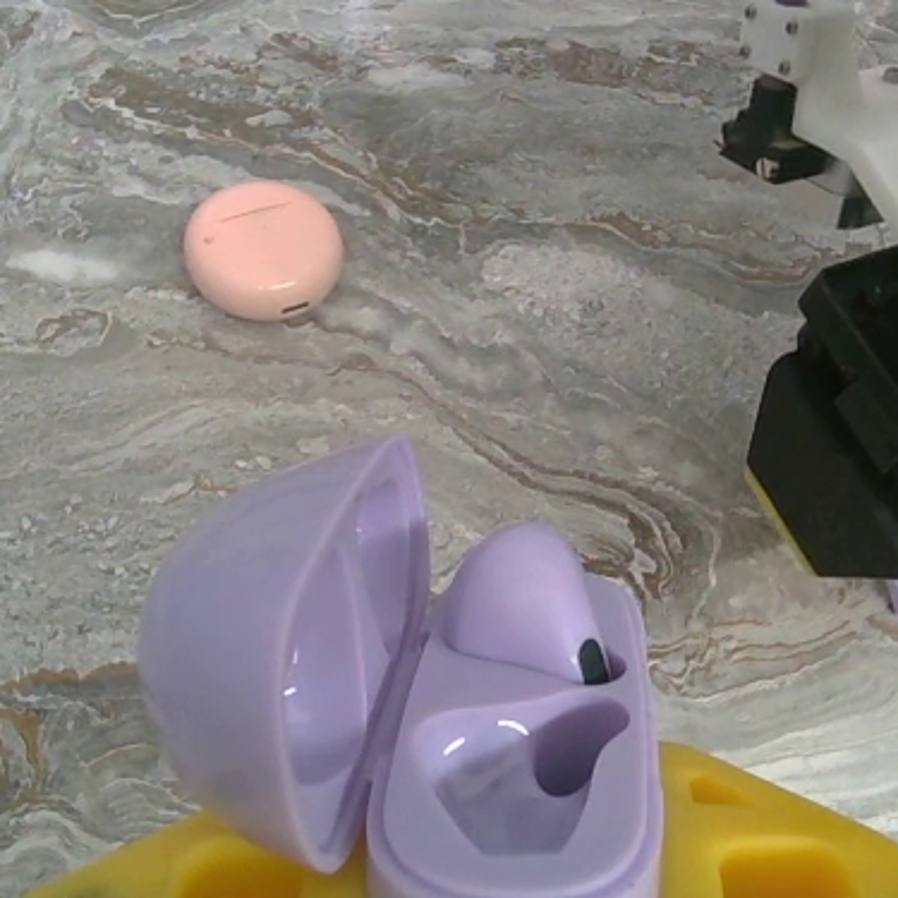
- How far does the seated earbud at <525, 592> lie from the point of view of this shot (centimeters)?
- ~7.8 cm.
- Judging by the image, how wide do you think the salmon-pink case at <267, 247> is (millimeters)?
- ~48 mm.
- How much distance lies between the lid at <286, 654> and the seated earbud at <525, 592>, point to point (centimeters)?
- ~2.2 cm.
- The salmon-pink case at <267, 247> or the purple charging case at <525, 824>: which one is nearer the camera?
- The purple charging case.
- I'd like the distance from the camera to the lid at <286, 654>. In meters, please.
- ~0.063 m.
